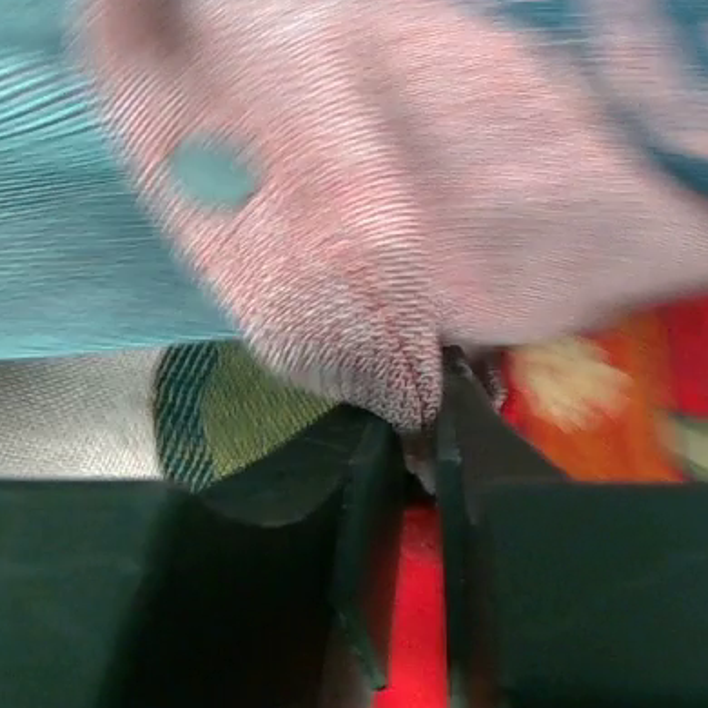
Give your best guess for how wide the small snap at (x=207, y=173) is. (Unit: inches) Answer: Approximately 0.5 inches
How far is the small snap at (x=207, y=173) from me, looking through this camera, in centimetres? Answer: Approximately 13.8 centimetres
